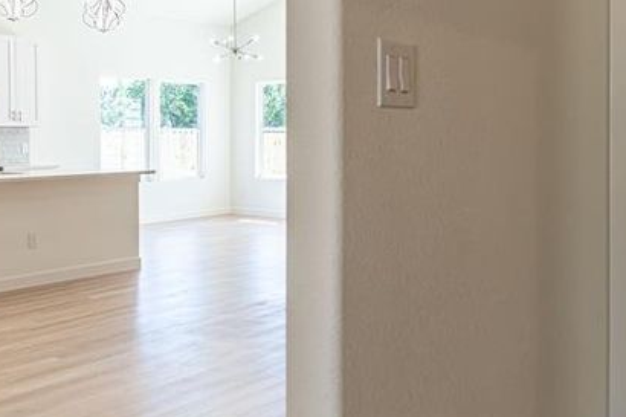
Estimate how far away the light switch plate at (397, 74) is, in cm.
131.9
